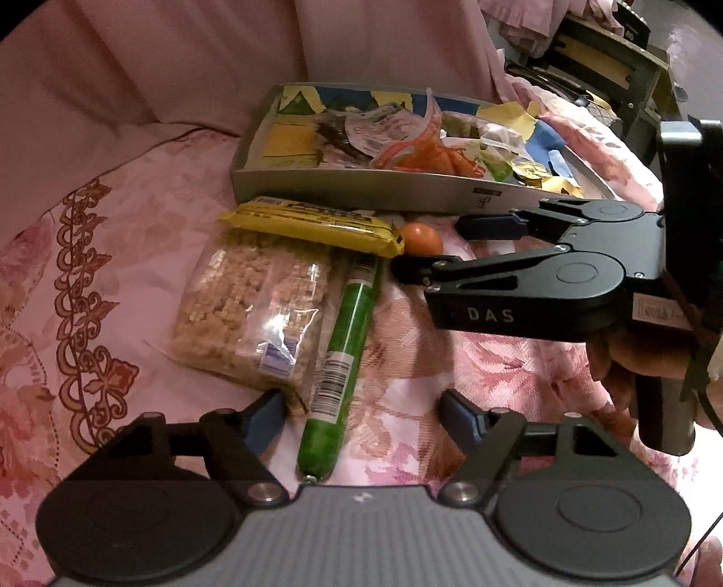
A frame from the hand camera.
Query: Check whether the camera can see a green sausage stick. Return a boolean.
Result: true
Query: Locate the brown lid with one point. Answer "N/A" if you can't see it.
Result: N/A
